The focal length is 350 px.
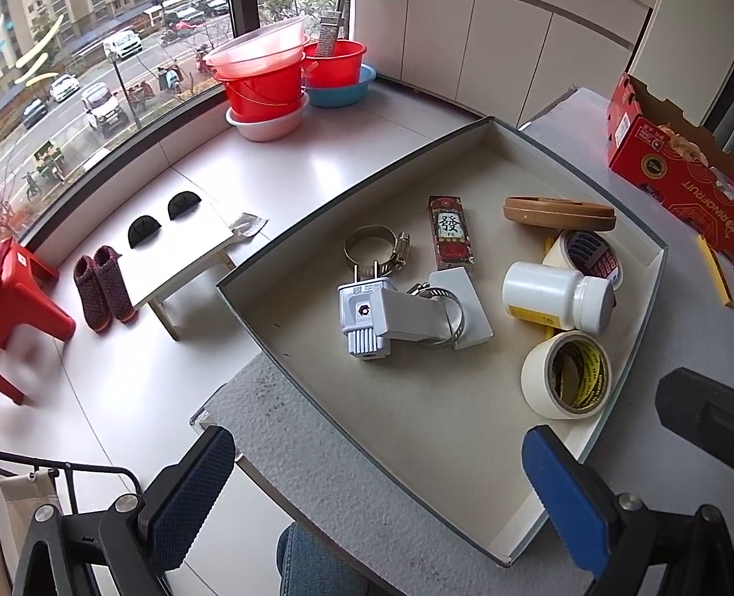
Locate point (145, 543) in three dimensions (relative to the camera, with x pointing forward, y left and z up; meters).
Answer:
(0.051, 0.052, -0.054)

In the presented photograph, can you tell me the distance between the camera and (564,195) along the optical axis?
27.5 cm

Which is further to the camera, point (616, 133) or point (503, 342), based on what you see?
point (616, 133)

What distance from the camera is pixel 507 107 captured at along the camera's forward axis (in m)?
1.12

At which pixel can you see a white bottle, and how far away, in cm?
(557, 296), 16.3 cm

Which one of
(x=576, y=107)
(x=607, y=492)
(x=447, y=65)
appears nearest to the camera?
(x=607, y=492)

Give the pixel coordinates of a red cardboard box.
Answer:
[689,172]

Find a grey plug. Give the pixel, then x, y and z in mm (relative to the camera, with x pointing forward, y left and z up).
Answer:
(359,320), at (184, 4, -12)

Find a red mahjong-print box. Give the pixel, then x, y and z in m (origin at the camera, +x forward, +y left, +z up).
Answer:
(451, 231), at (0.228, -0.057, 0.046)

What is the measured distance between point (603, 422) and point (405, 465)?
110mm

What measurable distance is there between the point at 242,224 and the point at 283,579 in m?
0.91

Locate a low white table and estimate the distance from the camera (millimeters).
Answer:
(180, 251), 686 millimeters

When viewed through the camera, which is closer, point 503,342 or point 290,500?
point 290,500

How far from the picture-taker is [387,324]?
0.17 m

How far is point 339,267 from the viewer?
224 millimetres

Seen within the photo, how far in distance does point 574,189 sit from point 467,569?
12.19 inches

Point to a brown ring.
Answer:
(557,211)

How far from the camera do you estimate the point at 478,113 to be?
1.24 m

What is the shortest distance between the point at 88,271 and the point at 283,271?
0.92 metres

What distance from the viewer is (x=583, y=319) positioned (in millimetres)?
154

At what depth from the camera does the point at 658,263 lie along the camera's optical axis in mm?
212

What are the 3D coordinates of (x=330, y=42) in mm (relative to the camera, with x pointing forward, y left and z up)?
(1139, 161, 1070)

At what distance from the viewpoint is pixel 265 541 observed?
1.813 feet
